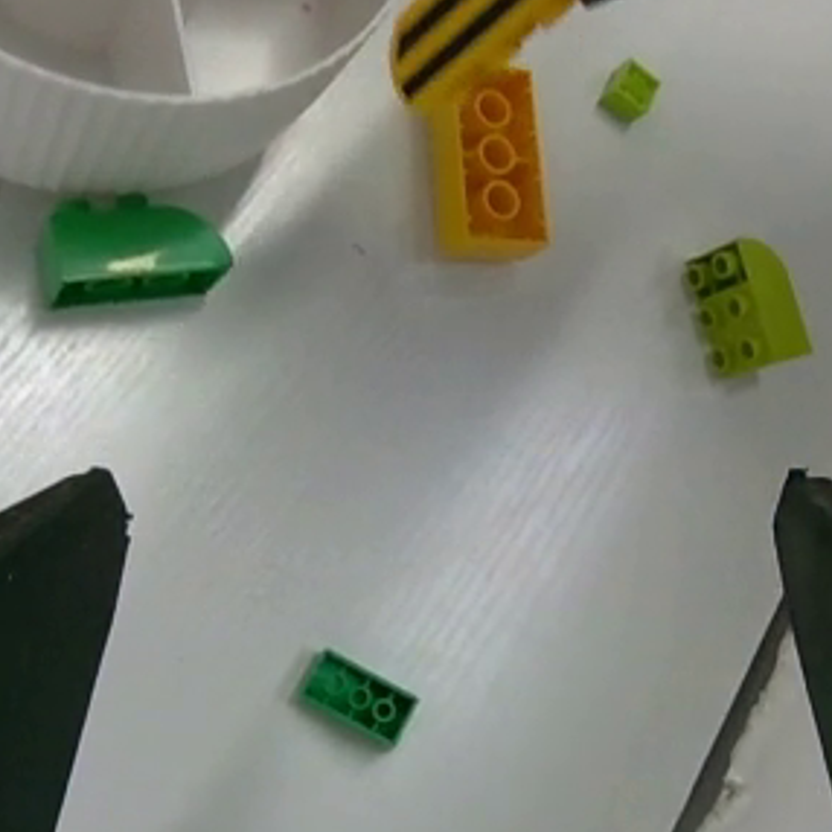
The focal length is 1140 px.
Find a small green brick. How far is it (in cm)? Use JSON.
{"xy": [347, 693], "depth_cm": 33.1}
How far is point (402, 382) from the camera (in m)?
0.370
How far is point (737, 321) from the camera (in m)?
0.418
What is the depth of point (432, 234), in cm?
38.6
